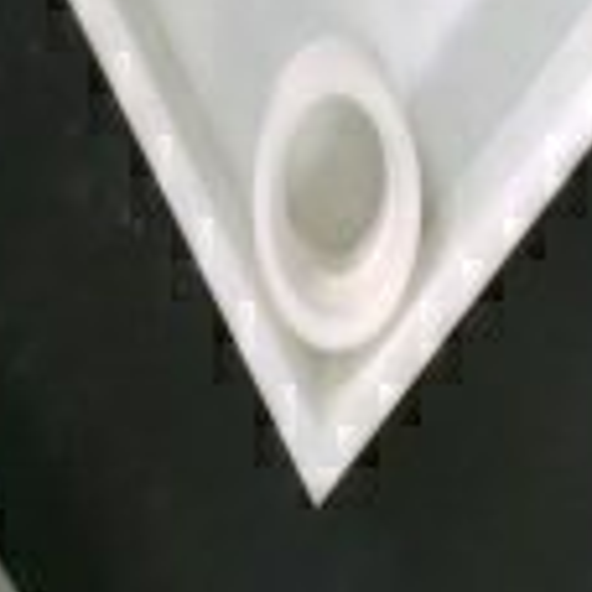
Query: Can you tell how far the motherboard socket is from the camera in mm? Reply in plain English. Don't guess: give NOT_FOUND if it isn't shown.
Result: NOT_FOUND
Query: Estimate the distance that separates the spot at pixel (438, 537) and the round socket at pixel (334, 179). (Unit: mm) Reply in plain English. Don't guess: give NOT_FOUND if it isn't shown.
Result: Estimated: 56 mm.
